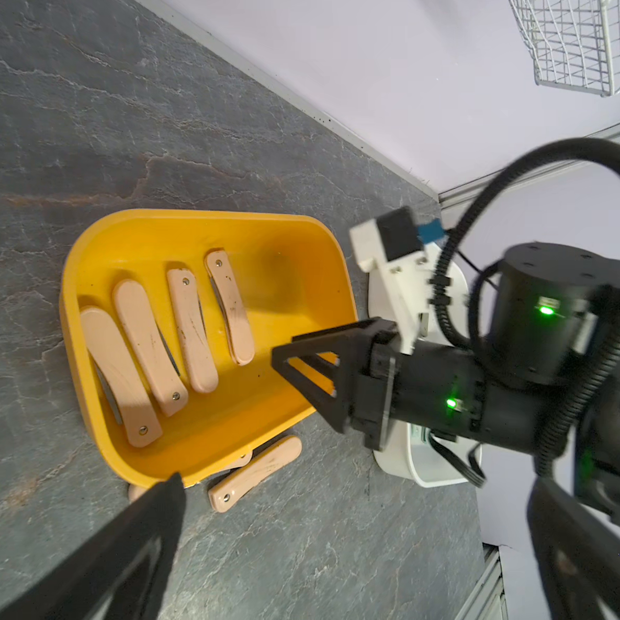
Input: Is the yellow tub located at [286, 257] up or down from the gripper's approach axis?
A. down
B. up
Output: A.
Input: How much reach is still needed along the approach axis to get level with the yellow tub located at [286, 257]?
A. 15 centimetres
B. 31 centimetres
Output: B.
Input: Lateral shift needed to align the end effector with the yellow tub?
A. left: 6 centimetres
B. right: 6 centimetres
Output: A.
